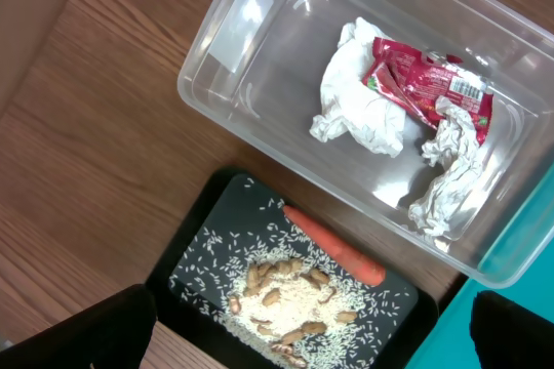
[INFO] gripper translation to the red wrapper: Right 0.110 metres; up 0.021 metres; forward 0.253 metres.
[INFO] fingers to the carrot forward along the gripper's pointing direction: 0.212 metres.
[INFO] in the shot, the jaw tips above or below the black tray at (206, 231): Below.
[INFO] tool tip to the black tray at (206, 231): 0.307 metres.
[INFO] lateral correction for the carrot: Right.
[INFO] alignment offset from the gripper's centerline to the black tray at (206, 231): Left 0.121 metres; down 0.140 metres.
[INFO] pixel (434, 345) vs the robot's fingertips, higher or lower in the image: Lower.
